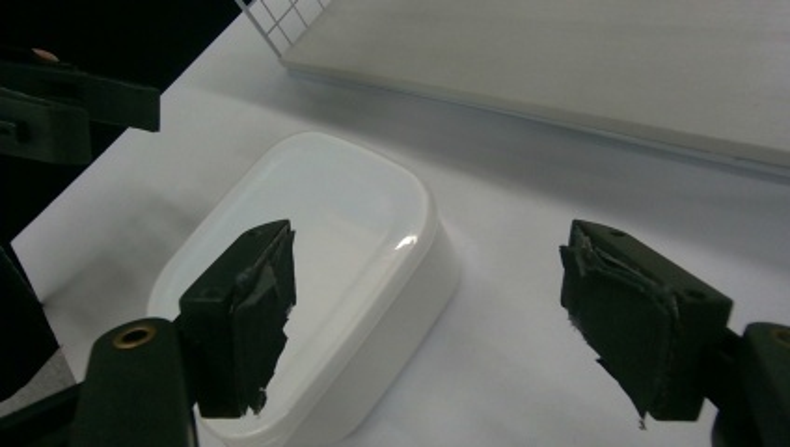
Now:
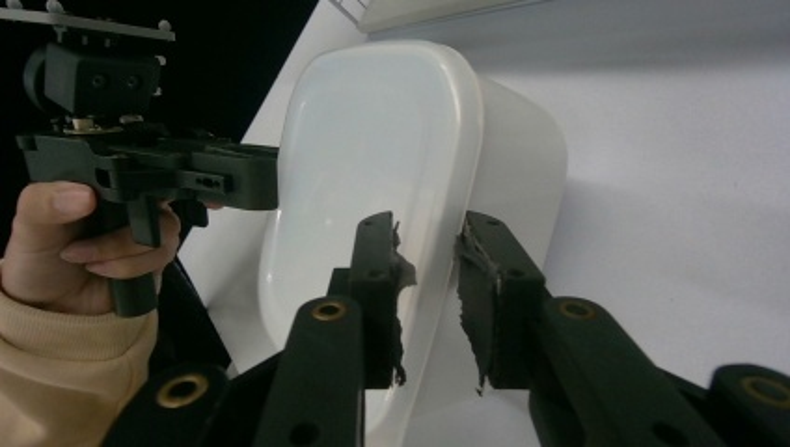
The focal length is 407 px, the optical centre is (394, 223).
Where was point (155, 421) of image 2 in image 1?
on the gripper
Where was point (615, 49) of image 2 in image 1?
[492, 163]
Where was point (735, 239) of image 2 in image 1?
[542, 330]
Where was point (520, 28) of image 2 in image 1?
[426, 119]
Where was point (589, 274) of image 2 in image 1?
[445, 340]
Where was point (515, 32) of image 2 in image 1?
[421, 120]
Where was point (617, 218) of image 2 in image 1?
[472, 299]
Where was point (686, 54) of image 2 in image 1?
[535, 184]
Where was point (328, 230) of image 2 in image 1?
hidden
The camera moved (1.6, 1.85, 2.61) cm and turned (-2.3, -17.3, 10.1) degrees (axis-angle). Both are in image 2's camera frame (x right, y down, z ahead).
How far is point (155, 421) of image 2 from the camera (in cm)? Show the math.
Same point in image 1: it moves with the camera, so can't triangulate
Estimated depth ≈ 4.7 cm
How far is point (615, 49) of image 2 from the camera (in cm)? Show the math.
Same point in image 1: (492, 163)
Lens distortion: small
With the camera's turn undone = (492, 163) rotated by (2.3, 17.3, -10.1) degrees = (622, 107)
Parallax in y = 107 − 49 = 58 px
Pixels from centre = 107 − 223 = -116 px
Depth = (focal length × move down − pixels from centre × move ahead) / parallax = (407 × 1.85 − (-116) × 2.61) / 58 = (752.95 − (-302.76)) / 58 = 1055.71 / 58 = 18.2 cm
